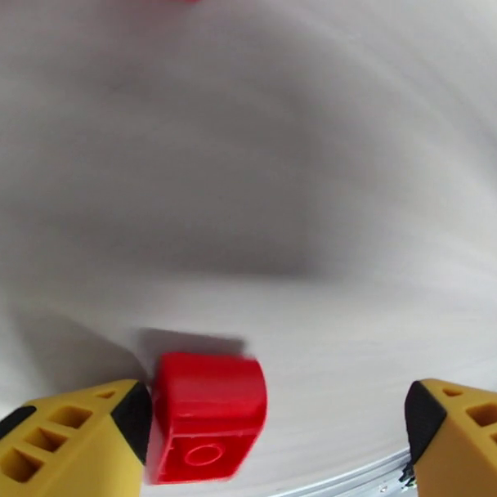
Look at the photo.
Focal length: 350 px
Vertical offset of the thick red lego seen at x=210, y=399 w.r.t. gripper axis, tool frame. Answer in centimeters. 0.4 up
L/R offset to the thick red lego seen at x=210, y=399 from the tips, in centimeters? 1.9 left
